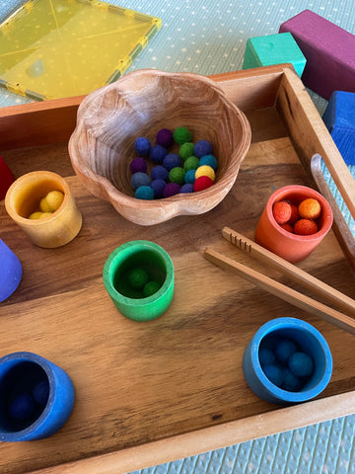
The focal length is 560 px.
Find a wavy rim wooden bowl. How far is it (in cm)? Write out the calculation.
Location: (146, 118)
Opposite edges: (69, 152), (248, 124)
Apparent size = sqrt((248 - 69)**2 + (152 - 124)**2) = 181 px
True size ~ 16.2 cm
Depth = focal length * true size / apparent size = 560 * 16.2 / 181 = 50.1 cm
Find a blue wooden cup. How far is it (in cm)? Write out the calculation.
Location: (281, 371)
Opposite edges: (243, 367), (330, 356)
Apparent size = sqrt((330 - 243)**2 + (367 - 356)**2) = 88 px
True size ~ 6.6 cm
Depth = focal length * true size / apparent size = 560 * 6.6 / 88 = 42.0 cm
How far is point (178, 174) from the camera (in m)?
0.51
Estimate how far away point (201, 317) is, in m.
0.46
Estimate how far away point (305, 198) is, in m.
0.47
